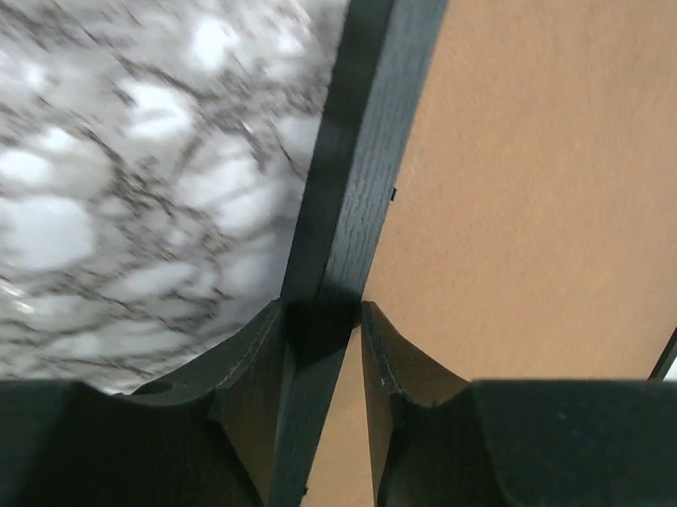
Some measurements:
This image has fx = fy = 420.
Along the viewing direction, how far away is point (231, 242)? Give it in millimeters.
About 139 mm from the camera.
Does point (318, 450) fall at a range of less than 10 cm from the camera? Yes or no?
No
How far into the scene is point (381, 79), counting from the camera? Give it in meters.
Point (381, 79) sits about 0.12 m away.
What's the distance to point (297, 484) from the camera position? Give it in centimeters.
I'd say 17 cm.
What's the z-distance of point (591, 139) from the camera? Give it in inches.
It's 8 in away.
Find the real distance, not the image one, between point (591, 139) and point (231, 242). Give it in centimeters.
It's about 19 cm.
